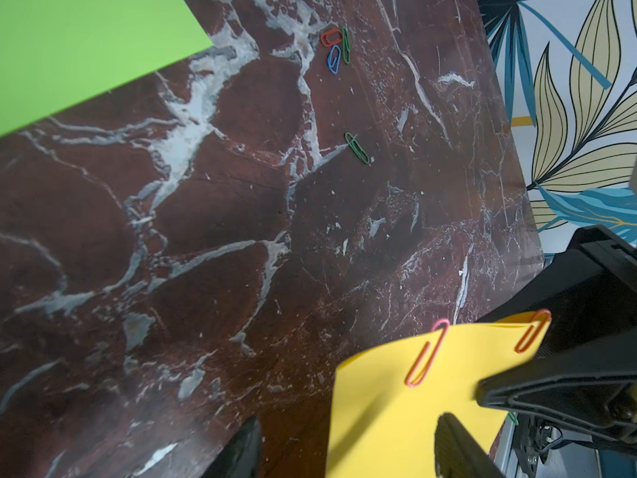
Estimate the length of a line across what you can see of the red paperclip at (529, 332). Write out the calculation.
Real size ≈ 2.3 cm
Opposite edges: (515, 351), (548, 310)
Apparent size = √((548 - 515)² + (351 - 310)²) = 53 px
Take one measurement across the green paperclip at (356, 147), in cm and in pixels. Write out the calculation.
Real size ≈ 2.8 cm
Opposite edges: (345, 133), (368, 163)
Apparent size = √((368 - 345)² + (163 - 133)²) = 38 px
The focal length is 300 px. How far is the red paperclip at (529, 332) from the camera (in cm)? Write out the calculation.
Distance = focal length × real size / apparent size = 300 × 2.3 / 53 = 13.0 cm
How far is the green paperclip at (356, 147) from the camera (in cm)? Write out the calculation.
Distance = focal length × real size / apparent size = 300 × 2.8 / 38 = 22.1 cm
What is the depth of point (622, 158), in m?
0.508
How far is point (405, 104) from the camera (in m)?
0.290
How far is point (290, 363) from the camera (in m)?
0.170
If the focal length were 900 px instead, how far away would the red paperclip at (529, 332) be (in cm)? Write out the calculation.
Distance = focal length × real size / apparent size = 900 × 2.3 / 53 = 39.1 cm
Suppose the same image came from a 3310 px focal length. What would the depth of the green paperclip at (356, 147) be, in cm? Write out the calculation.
Distance = focal length × real size / apparent size = 3310 × 2.8 / 38 = 243.9 cm
